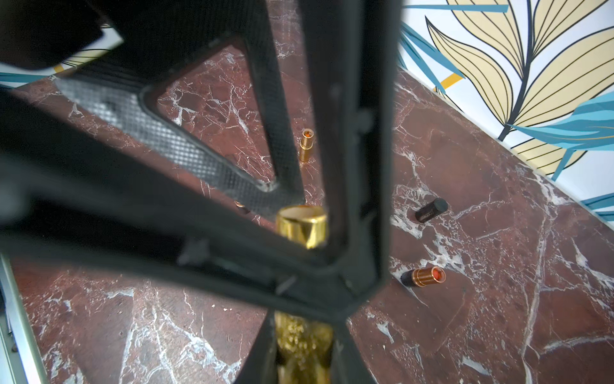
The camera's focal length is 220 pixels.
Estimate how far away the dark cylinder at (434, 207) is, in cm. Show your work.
Actual size ~ 4.7 cm
Edge pixels: (416, 218), (446, 201)
Apparent size = sqrt((446 - 416)**2 + (218 - 201)**2) = 34 px
Depth = focal length * actual size / apparent size = 220 * 4.7 / 34 = 30.4 cm
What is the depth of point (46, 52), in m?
0.056
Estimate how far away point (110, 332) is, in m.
0.245
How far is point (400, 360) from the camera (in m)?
0.259
